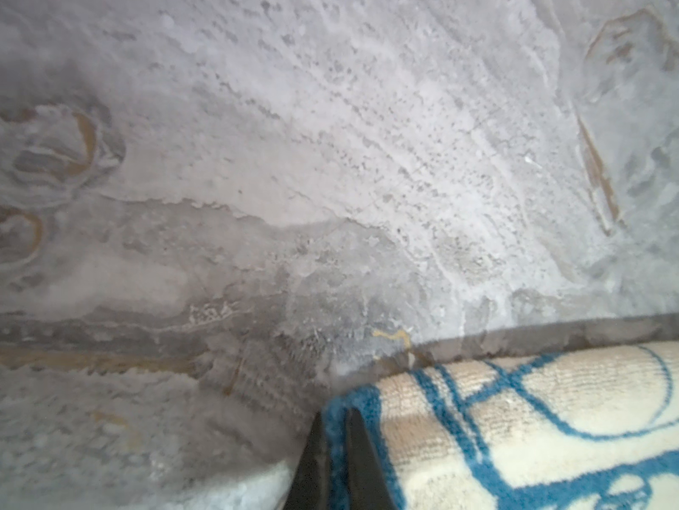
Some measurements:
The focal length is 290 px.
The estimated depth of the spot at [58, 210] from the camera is 2.9 inches.
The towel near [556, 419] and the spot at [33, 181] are 7.3 inches apart.
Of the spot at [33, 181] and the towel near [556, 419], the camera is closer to the spot at [33, 181].
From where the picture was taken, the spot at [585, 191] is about 4.9 inches away.
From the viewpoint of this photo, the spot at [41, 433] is 3.0 inches away.
